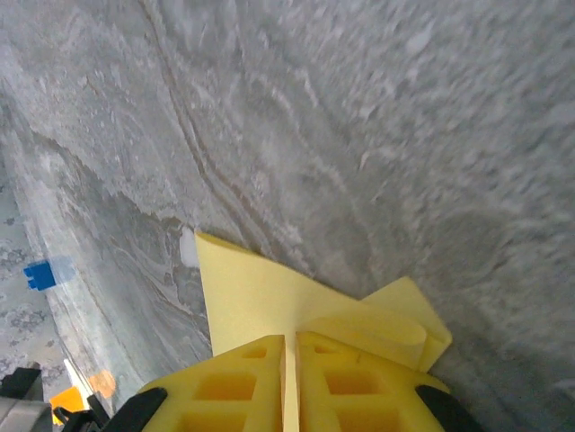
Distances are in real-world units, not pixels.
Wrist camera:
What distance separates the spot at (460, 87) from the spot at (72, 295)?
=> 16.4 inches
What distance separates the spot at (420, 265) from the spot at (330, 17)?
=> 1.9 inches
What distance separates the spot at (111, 325) from the spot at (33, 354)?
=> 19.3 inches
I'd like the distance from the camera to the spot at (111, 325).
=> 10.5 inches
Depth reading at the spot at (460, 87)?
=> 2.0 inches
depth of the spot at (33, 354) relative to the spot at (72, 295), how much more
=> 9.6 inches
